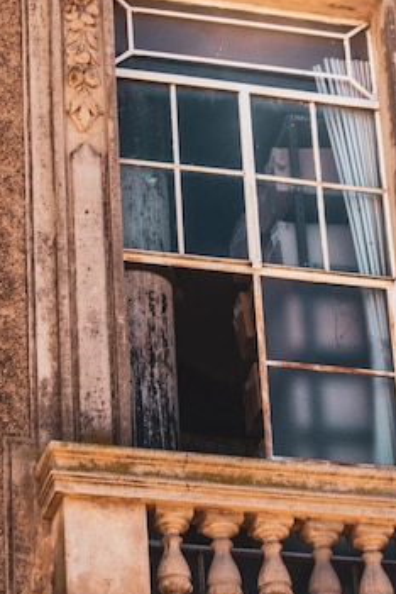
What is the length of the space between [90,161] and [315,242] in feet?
3.79

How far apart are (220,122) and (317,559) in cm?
250

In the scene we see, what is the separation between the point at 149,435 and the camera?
12.9 meters

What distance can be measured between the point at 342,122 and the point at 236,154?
25.5 inches

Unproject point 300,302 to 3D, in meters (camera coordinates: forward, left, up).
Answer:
(13.53, -0.45, -0.02)

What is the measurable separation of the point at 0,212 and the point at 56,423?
1035 mm

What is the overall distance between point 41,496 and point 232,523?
76 cm

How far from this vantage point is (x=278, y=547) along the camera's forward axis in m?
12.2

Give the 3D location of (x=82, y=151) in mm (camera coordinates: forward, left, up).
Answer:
(13236, 495, 622)

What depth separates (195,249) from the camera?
13.5 m

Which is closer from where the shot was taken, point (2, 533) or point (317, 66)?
point (2, 533)

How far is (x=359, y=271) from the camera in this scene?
45.0ft

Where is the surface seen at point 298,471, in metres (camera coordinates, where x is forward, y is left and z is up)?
(12.29, -0.40, -0.69)

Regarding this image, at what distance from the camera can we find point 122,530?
12.0 m

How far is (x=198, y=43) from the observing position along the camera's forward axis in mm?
14233

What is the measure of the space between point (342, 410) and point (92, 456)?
5.47ft

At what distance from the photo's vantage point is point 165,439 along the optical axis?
12881 millimetres

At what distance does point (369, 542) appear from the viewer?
12.3 m

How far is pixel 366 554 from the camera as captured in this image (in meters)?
12.4
